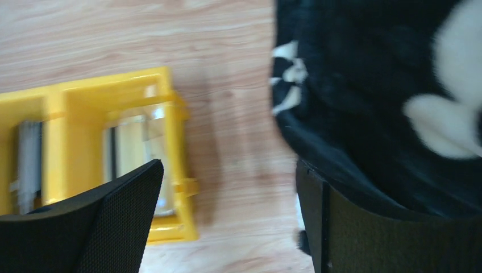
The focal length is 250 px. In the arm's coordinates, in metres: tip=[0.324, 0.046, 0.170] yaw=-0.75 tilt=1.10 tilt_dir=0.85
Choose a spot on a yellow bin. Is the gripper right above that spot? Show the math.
Yellow bin: pixel (75, 105)
Going straight down, the gripper lands at: (242, 179)
Gap right in the picture ≈ -0.171 m
Gap up in the picture ≈ 0.074 m
Picture right, in the arm's axes = (cos(yaw), sin(yaw)) = (cos(-0.75), sin(-0.75)) = (0.732, -0.682)
Picture up, in the arm's axes = (-sin(yaw), cos(yaw)) = (0.682, 0.732)
Move = gap right × picture right + gap up × picture up = -0.171 × (0.732, -0.682) + 0.074 × (0.682, 0.732) = (-0.075, 0.171) m
New position = tip + move = (0.324, 0.046) + (-0.075, 0.171) = (0.249, 0.217) m
Length of the move = √((-0.075)² + 0.171²) = 0.187 m
Lined up (within 0.02 m)? 0.187 ≥ 0.02, so no
